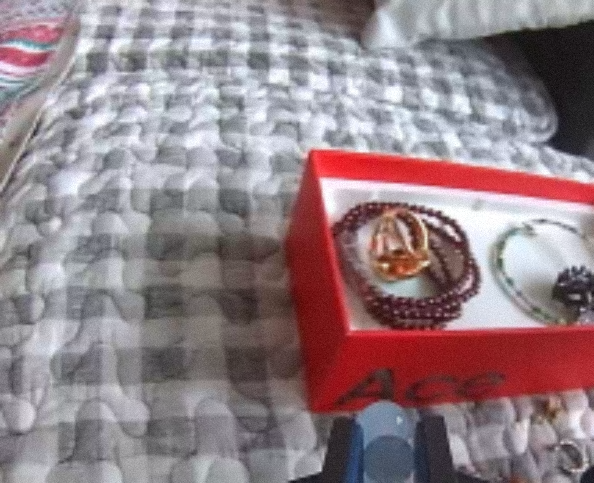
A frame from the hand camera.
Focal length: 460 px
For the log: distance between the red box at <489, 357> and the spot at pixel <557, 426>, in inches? about 2.7 in
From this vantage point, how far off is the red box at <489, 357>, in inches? about 7.6 in
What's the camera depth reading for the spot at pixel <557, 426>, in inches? about 8.7 in
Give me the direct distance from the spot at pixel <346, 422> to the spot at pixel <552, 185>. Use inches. about 7.8 in
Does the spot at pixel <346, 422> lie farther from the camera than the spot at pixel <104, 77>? no
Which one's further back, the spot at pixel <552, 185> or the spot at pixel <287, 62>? the spot at pixel <287, 62>
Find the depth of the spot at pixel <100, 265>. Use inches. about 9.3 in
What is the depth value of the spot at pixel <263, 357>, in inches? about 8.7 in
